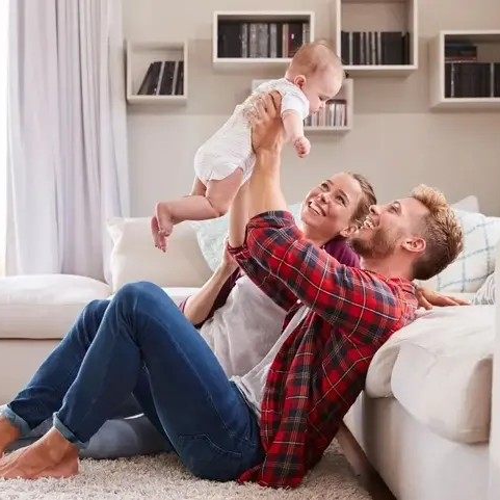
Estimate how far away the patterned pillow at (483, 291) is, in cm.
250.4
